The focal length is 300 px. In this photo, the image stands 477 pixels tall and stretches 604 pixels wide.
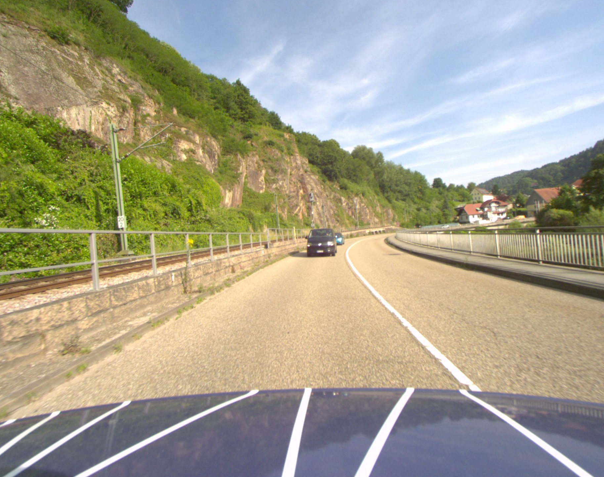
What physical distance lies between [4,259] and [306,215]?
64.2 meters

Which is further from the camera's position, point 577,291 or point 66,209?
point 66,209

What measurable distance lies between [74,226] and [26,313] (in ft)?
39.4

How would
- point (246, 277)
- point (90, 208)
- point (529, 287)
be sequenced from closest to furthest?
1. point (529, 287)
2. point (246, 277)
3. point (90, 208)

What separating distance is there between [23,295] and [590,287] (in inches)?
544

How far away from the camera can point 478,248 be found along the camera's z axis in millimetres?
13575

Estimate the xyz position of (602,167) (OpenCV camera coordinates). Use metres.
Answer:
(47.03, -11.12, 46.01)

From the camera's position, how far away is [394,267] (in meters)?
13.5

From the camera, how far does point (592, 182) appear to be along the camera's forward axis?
46.0 m

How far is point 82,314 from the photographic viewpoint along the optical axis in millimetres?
4710

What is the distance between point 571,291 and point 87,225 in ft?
71.5

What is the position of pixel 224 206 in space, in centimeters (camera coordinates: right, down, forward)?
(-1217, -499, 4770)

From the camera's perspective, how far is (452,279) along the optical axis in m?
9.55

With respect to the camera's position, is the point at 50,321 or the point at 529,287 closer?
the point at 50,321

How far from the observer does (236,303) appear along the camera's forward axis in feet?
25.1

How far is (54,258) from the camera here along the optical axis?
12473 millimetres

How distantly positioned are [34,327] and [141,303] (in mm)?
2345

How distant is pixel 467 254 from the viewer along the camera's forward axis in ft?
49.0

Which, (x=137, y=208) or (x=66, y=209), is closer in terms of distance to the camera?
(x=66, y=209)

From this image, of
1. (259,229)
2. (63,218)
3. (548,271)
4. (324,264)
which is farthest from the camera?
(259,229)

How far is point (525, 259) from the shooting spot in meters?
10.2

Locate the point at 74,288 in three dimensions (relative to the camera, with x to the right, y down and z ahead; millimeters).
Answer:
(-6264, 1389, 8464)

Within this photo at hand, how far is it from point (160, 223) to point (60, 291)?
57.8 ft
